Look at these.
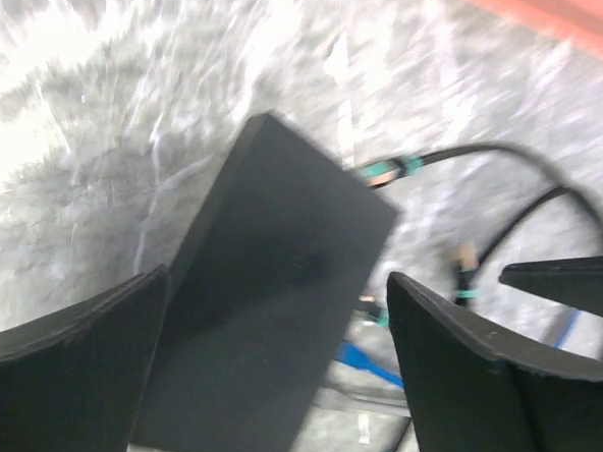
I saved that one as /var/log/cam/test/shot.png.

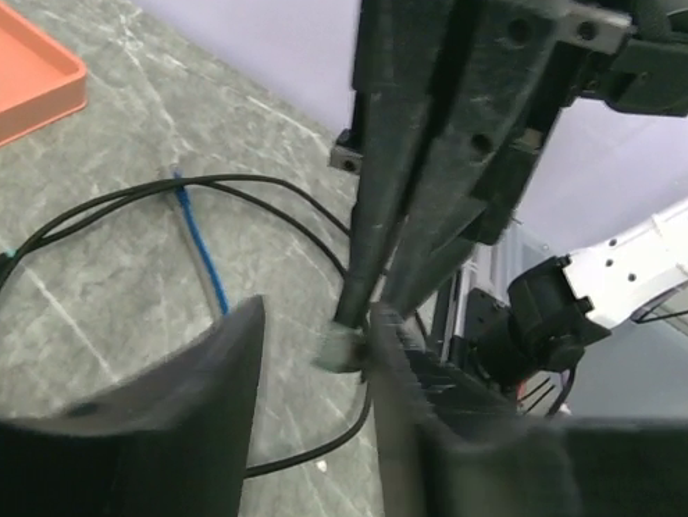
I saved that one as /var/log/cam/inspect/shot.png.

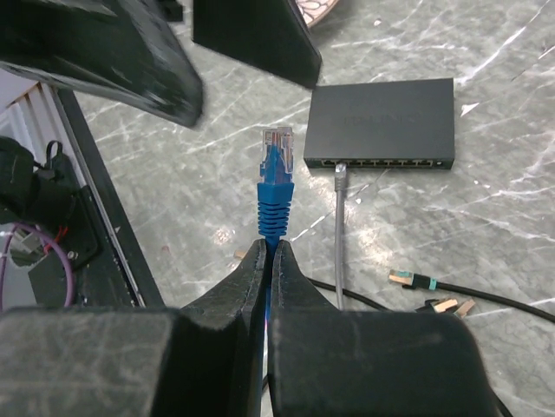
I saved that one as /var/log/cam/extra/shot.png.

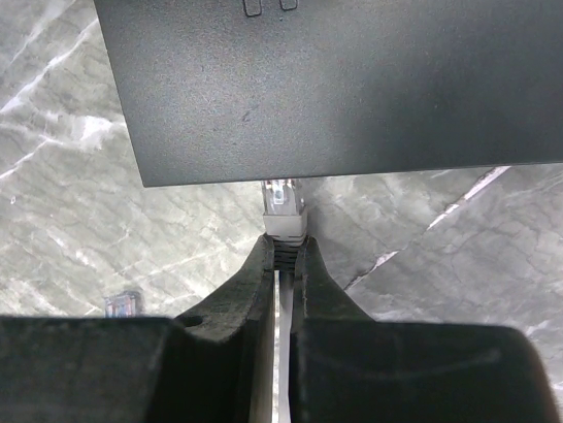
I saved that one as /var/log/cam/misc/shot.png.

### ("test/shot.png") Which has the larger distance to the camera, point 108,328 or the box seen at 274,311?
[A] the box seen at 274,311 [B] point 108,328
A

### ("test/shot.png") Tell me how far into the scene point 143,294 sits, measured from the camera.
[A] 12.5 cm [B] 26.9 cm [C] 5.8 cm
A

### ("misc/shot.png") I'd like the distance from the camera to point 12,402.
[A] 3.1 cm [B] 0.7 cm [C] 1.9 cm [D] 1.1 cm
A

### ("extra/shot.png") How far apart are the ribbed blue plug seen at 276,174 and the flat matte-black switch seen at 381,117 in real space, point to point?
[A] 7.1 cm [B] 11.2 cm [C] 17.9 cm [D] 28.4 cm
D

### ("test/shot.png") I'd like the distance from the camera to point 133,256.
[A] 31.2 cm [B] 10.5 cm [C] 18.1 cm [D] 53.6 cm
C

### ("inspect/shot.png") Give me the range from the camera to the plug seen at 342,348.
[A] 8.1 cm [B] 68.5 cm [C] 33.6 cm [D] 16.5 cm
D

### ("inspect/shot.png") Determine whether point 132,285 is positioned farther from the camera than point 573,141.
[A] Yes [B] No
B

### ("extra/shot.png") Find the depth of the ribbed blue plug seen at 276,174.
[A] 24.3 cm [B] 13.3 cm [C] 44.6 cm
B

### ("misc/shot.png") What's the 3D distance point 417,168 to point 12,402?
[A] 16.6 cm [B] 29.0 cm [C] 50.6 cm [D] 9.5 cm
D

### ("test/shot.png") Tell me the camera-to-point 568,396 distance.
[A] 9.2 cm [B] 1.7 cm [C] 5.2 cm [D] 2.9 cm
C

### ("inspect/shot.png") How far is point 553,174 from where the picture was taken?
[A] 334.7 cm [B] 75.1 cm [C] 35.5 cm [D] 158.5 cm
B

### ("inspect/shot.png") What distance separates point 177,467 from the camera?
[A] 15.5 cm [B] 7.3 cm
B

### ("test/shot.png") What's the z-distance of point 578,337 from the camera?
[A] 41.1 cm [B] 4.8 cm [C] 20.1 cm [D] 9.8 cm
A

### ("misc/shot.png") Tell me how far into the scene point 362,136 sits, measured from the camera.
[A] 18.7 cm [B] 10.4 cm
B

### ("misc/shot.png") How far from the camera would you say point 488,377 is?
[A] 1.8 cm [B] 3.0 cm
B

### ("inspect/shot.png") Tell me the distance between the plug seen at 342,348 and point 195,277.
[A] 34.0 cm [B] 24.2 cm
A

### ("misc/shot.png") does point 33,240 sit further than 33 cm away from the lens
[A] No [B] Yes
A

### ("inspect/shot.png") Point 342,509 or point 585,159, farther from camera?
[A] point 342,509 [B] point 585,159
B

